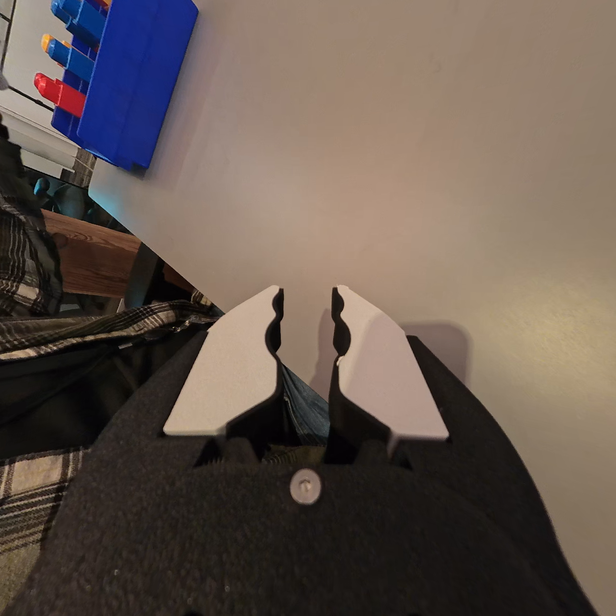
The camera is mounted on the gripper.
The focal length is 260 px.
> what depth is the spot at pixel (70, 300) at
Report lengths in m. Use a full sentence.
Relative to the camera, the spot at pixel (70, 300) sits at a depth of 2.56 m.
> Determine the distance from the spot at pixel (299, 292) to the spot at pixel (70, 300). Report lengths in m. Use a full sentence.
The Euclidean distance from the spot at pixel (299, 292) to the spot at pixel (70, 300) measures 3.29 m.
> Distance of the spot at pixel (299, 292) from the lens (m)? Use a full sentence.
The distance between the lens and the spot at pixel (299, 292) is 0.25 m.
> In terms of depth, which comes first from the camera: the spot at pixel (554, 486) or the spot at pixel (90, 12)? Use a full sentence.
In this photo, of the spot at pixel (554, 486) and the spot at pixel (90, 12), the one closer to the camera is the spot at pixel (554, 486).
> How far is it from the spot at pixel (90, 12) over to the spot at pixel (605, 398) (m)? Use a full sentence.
The real-world distance between the spot at pixel (90, 12) and the spot at pixel (605, 398) is approximately 0.73 m.
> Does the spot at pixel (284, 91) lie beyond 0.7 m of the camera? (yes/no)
no
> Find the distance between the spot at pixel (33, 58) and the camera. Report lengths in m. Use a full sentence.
Along the camera's viewing axis, the spot at pixel (33, 58) is 3.12 m out.
